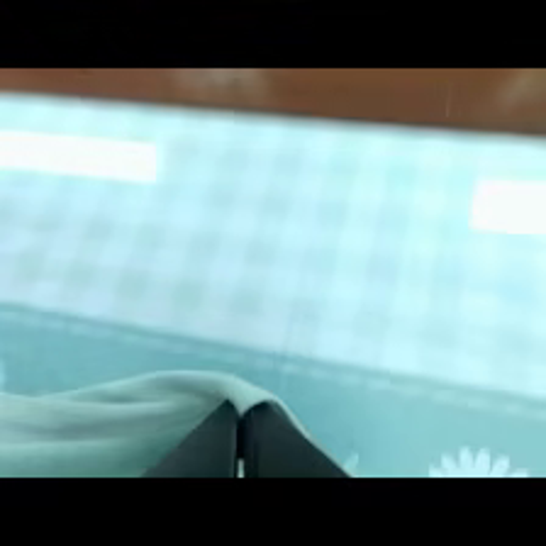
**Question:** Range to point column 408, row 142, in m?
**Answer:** 0.75 meters from the camera.

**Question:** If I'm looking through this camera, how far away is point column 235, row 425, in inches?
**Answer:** Estimated at 7 inches.

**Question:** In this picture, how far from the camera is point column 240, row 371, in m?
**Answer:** Around 0.65 meters.

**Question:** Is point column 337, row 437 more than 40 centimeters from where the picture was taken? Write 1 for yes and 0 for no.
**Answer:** 1

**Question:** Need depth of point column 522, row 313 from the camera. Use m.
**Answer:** Close to 0.63 meters.

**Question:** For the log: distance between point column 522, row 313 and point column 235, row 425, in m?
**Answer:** Close to 0.56 meters.

